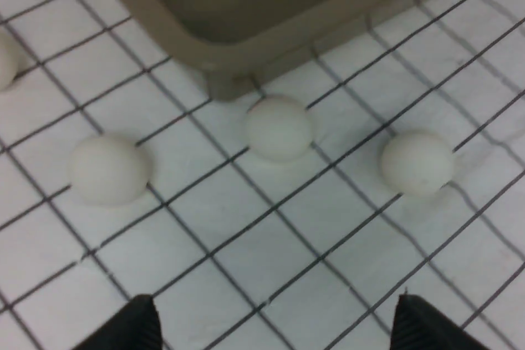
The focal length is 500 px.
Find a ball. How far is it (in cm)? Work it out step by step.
Pixel: (417, 156)
Opposite edges: (381, 163), (454, 163)
Span in pixels = 454 - 381 = 73 px
Real span ≈ 4.2 cm
Depth = focal length × real span / span in pixels = 500 × 4.2 / 73 = 28.8 cm
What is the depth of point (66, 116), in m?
0.301
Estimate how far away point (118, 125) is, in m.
0.303
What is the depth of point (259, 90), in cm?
32.6
